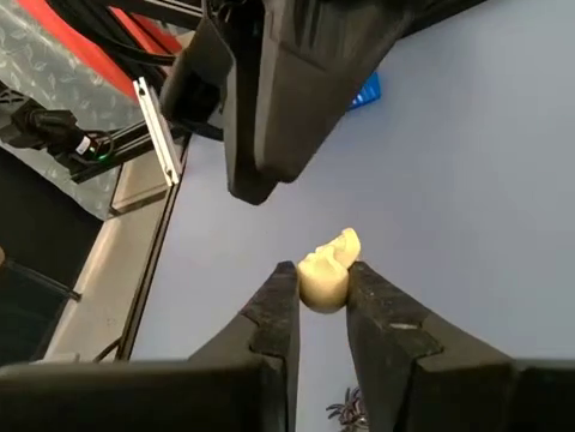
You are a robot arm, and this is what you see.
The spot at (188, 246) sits 44.8 cm from the camera.
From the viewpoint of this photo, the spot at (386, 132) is 38.3 cm away.
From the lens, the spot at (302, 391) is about 27.8 cm away.
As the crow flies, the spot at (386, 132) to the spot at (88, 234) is 273.5 cm.
